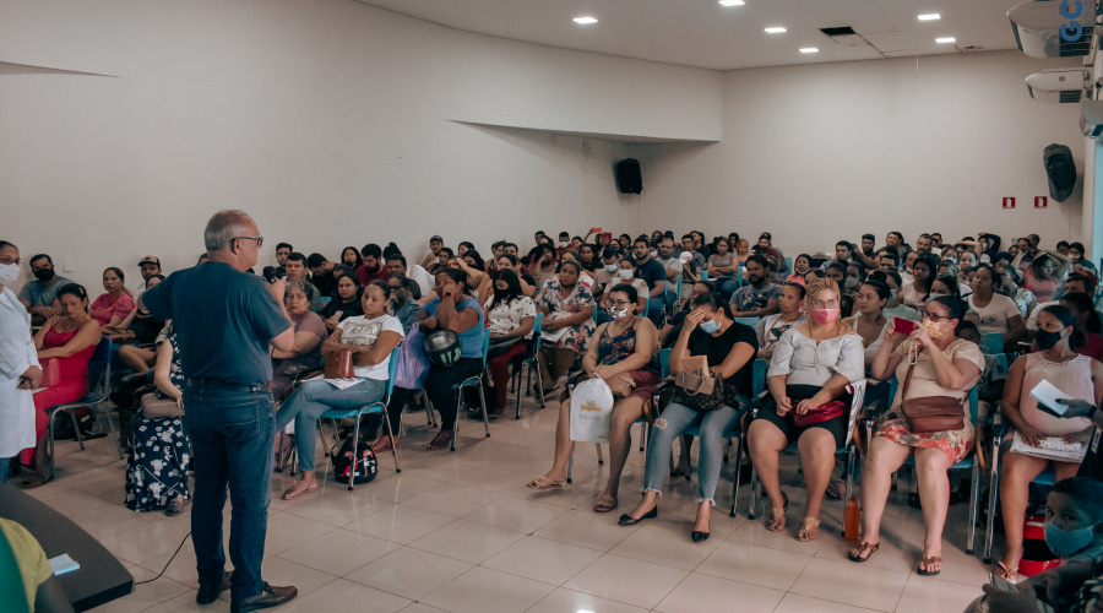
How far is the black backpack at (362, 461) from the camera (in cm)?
485.2
